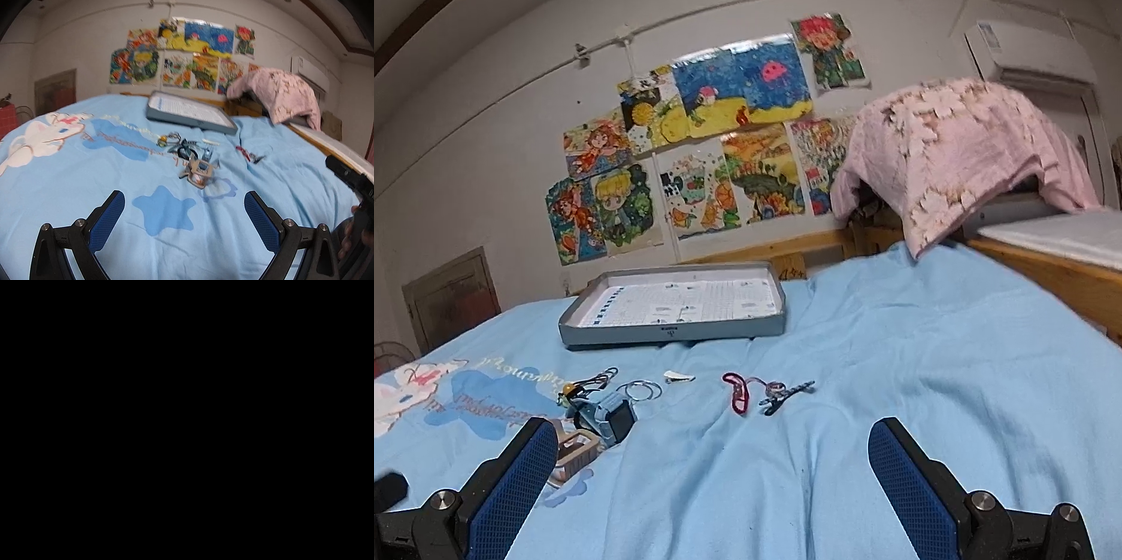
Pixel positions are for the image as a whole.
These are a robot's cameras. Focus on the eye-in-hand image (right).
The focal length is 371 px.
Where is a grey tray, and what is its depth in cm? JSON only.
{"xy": [674, 331], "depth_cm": 52.8}
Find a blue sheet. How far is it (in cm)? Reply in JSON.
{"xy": [827, 511], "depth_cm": 18.9}
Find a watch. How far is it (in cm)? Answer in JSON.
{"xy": [612, 421], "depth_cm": 33.7}
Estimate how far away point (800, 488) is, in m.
0.217
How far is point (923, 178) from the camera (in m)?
0.525
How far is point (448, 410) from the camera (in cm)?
38.7
